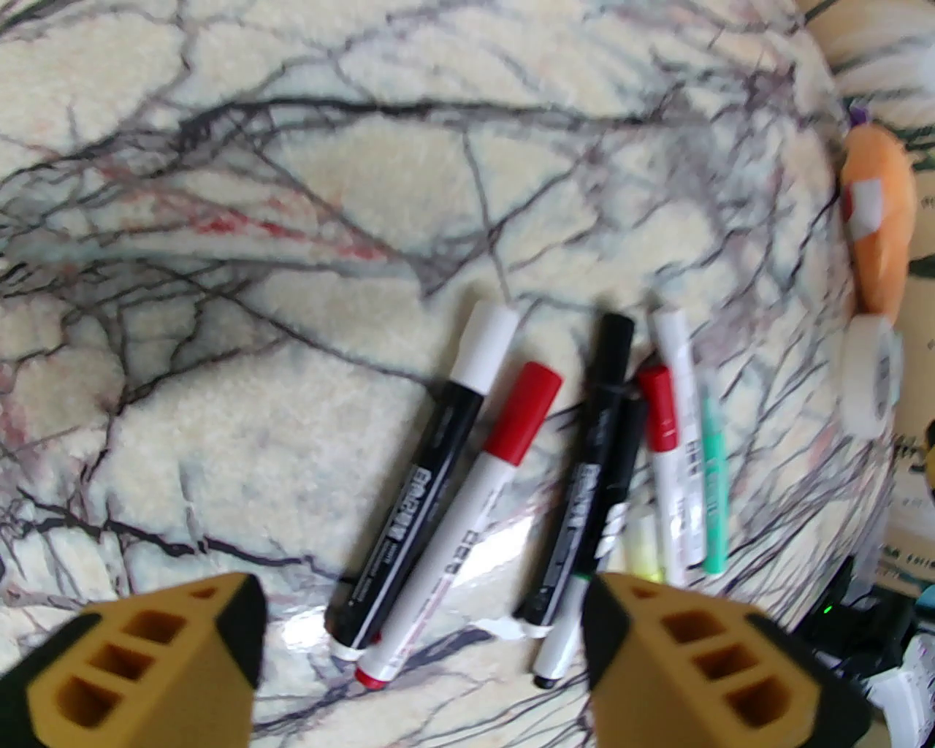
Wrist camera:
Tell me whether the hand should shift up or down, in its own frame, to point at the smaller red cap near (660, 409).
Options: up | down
down
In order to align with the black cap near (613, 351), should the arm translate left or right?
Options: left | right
right
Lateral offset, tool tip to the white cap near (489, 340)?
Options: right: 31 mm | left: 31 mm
right: 31 mm
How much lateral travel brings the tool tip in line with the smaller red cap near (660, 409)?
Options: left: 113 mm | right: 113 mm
right: 113 mm
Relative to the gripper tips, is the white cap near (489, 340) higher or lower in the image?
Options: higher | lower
higher
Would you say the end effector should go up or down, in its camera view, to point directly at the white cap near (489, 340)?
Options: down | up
up
